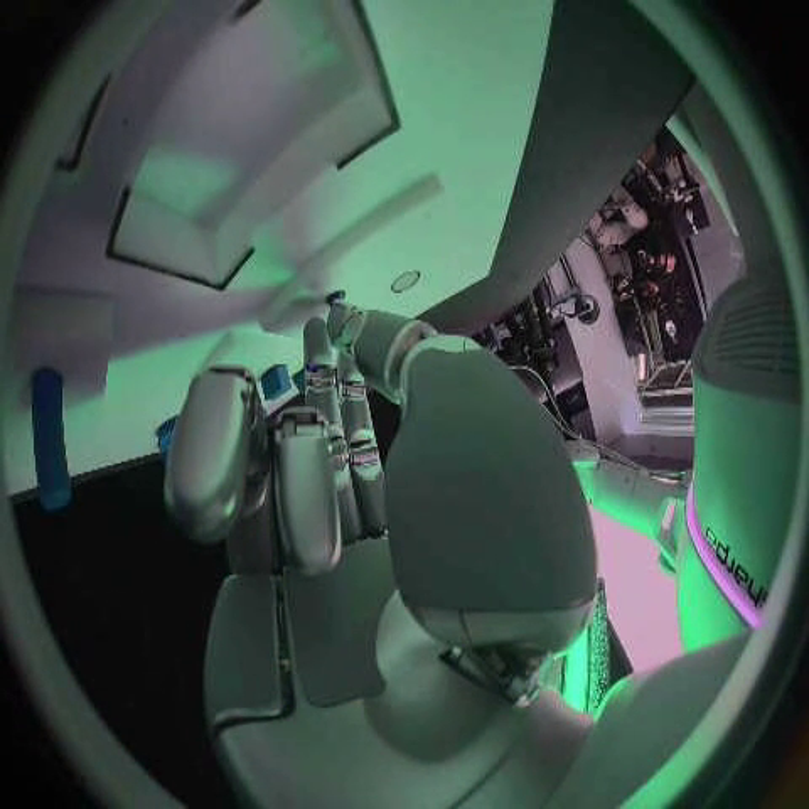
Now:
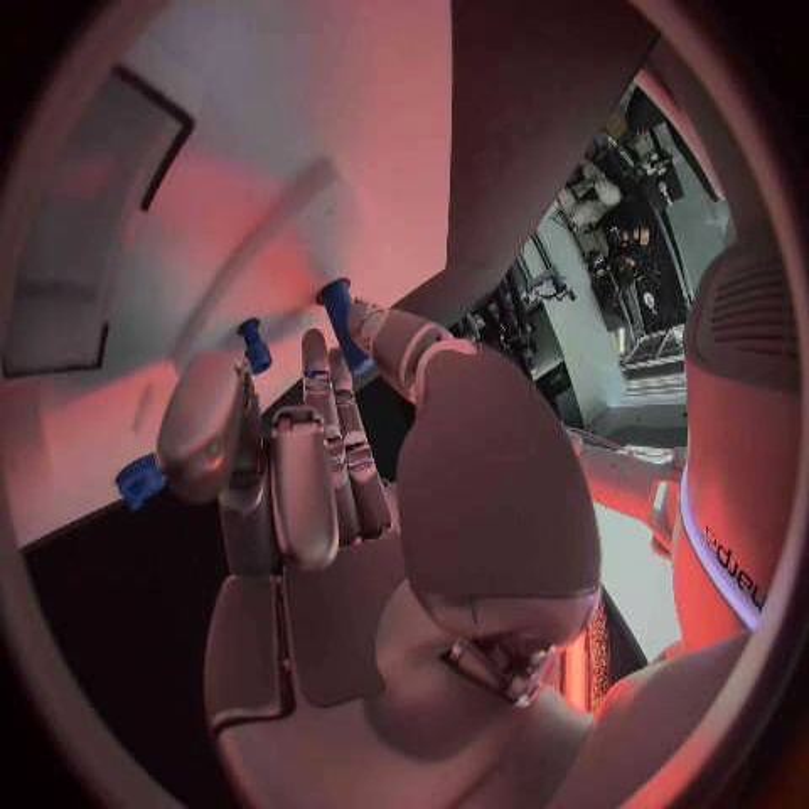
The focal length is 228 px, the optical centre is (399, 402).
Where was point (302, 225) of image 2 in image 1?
[400, 218]
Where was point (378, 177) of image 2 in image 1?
[460, 193]
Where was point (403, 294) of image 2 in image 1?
[445, 296]
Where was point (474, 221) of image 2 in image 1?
[518, 237]
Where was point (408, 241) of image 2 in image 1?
[466, 247]
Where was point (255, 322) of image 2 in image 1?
[340, 292]
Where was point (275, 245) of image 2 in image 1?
[377, 229]
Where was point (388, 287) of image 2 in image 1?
[440, 284]
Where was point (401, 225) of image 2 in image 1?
[465, 233]
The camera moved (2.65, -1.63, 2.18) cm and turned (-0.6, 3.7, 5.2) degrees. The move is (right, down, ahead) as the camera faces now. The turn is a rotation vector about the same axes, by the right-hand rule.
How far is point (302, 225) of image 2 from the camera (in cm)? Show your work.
In image 1: (400, 218)
Lens distortion: too large to triangulate
Estimated depth ≈ 7.6 cm
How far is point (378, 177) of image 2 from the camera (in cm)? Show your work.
In image 1: (460, 193)
Lens distortion: too large to triangulate
Estimated depth ≈ 7.8 cm
